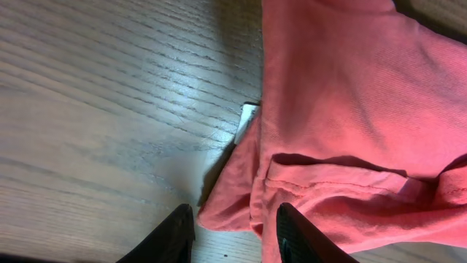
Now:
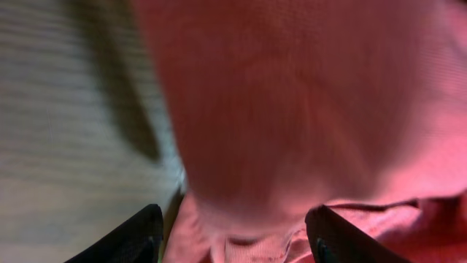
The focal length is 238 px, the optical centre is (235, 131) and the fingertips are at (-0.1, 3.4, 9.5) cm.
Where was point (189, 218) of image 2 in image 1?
[238, 159]
